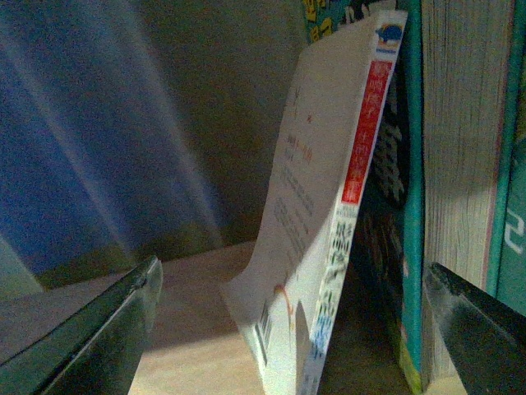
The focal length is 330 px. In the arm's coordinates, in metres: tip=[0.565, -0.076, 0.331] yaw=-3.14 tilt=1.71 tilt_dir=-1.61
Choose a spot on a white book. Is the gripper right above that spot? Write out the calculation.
White book: at (309, 247)
Spot straight below the gripper: below the image
Offset right in the image ≈ 0.008 m
Offset up in the image ≈ 0.044 m
Image right, in the arm's axes = (cos(yaw), sin(yaw)) = (cos(-3.14), sin(-3.14)) = (-1.000, -0.002)
Image up, in the arm's axes = (-sin(yaw), cos(yaw)) = (0.002, -1.000)
Move = offset right × image right + offset up × image up = 0.008 × (-1.000, -0.002) + 0.044 × (0.002, -1.000) = (-0.008, -0.044) m
New position = tip + move = (0.565, -0.076) + (-0.008, -0.044) = (0.557, -0.120) m
Distance to move = √((-0.008)² + (-0.044)²) = 0.045 m
Lined up (within 0.02 m)? 0.045 ≥ 0.02, so no
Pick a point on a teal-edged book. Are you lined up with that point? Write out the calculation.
Teal-edged book: at (412, 206)
Spot straight below the gripper: below the image
Offset right in the image ≈ 0.051 m
Offset up in the image ≈ 0.035 m
Image right, in the arm's axes = (cos(yaw), sin(yaw)) = (cos(-3.14), sin(-3.14)) = (-1.000, -0.002)
Image up, in the arm's axes = (-sin(yaw), cos(yaw)) = (0.002, -1.000)
Move = offset right × image right + offset up × image up = 0.051 × (-1.000, -0.002) + 0.035 × (0.002, -1.000) = (-0.051, -0.035) m
New position = tip + move = (0.565, -0.076) + (-0.051, -0.035) = (0.514, -0.111) m
Distance to move = √((-0.051)² + (-0.035)²) = 0.062 m
Lined up (within 0.02 m)? 0.062 ≥ 0.02, so no
